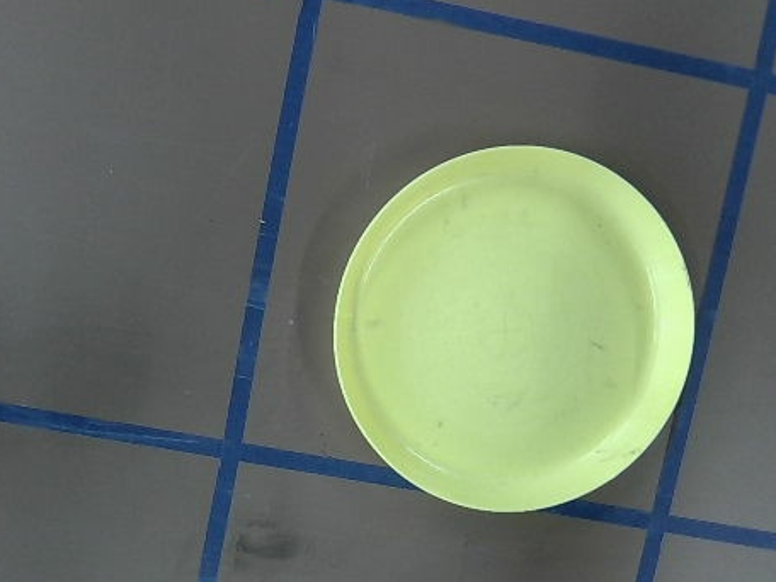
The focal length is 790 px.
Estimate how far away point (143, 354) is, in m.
0.406
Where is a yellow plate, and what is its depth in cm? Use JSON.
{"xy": [514, 308], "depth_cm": 41.0}
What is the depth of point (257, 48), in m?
0.390
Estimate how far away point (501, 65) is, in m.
0.397
